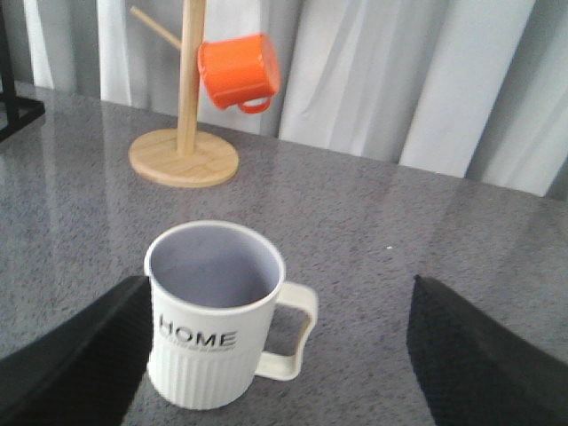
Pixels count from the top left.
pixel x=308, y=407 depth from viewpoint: 0.302 m
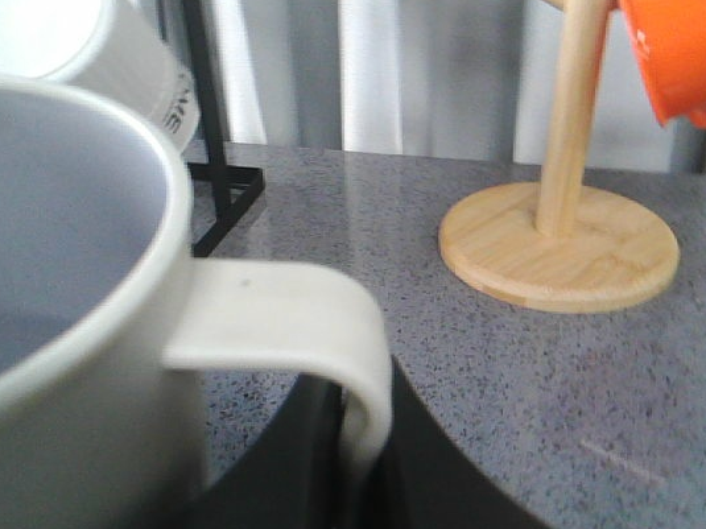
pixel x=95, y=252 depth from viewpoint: 0.119 m
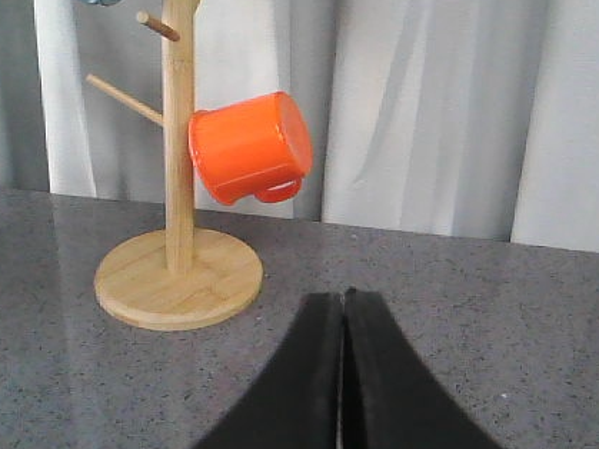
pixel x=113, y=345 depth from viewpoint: 0.519 m
